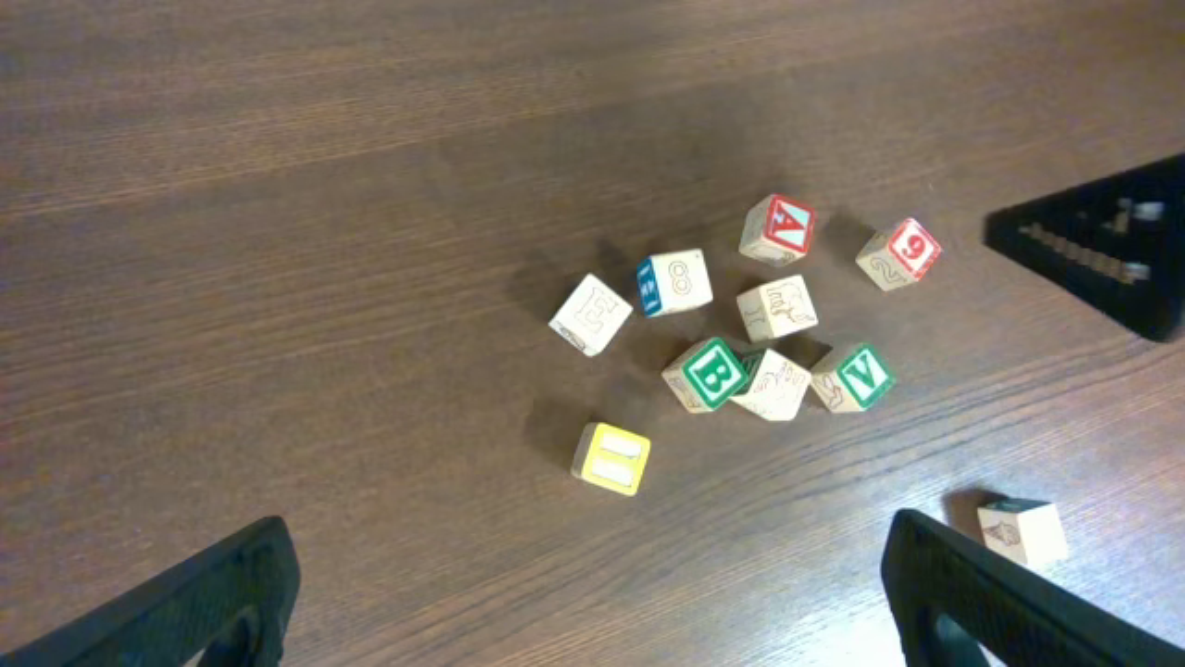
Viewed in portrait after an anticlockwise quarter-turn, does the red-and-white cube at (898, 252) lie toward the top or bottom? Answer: top
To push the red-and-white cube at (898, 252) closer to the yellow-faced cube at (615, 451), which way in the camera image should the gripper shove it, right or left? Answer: left
